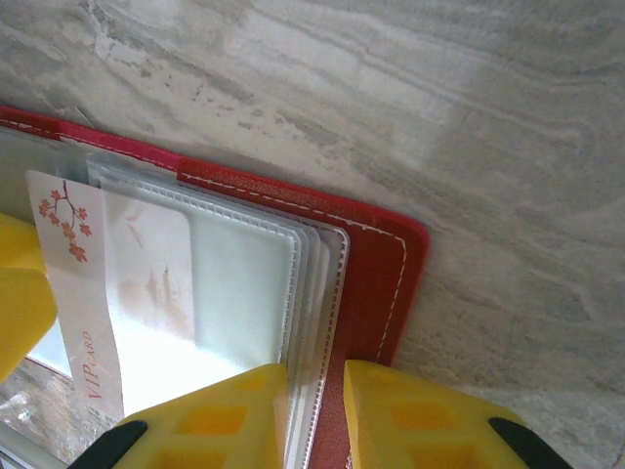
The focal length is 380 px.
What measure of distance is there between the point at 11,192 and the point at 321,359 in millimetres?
109

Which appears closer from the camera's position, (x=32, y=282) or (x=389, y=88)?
(x=389, y=88)

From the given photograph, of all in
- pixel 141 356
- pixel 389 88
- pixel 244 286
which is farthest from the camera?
pixel 141 356

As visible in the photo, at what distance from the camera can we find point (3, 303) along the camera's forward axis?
0.086m

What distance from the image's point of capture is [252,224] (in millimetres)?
83

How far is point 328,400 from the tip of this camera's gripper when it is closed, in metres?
0.008

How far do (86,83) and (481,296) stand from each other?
0.106 meters

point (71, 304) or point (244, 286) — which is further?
point (71, 304)

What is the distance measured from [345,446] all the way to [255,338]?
3.9 cm

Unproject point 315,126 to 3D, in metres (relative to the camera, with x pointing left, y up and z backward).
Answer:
(0.000, 0.021, -0.075)

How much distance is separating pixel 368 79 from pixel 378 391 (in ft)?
0.192

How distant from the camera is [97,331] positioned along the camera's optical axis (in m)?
0.117

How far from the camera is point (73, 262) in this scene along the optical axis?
0.107 m

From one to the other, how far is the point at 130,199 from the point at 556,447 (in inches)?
4.37

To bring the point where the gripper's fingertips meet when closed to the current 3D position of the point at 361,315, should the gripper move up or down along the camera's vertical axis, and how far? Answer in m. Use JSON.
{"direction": "up", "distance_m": 0.018}

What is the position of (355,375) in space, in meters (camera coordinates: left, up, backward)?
(-0.009, -0.030, -0.081)

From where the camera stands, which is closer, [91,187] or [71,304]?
[91,187]

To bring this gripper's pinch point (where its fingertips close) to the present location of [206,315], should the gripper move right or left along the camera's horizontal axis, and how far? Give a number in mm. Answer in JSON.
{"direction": "left", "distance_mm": 28}

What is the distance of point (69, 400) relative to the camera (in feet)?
0.570

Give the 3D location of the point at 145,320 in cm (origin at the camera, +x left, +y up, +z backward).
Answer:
(4.7, -2.4, -10.6)

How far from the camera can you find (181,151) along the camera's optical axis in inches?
3.60

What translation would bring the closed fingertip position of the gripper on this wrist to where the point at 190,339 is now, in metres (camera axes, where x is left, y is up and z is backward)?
(0.034, 0.007, -0.008)

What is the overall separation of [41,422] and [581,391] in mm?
243

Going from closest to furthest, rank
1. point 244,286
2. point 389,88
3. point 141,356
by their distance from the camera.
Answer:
1. point 389,88
2. point 244,286
3. point 141,356

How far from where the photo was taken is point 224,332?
96 mm

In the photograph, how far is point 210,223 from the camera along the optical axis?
86 millimetres

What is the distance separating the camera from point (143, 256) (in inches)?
3.80
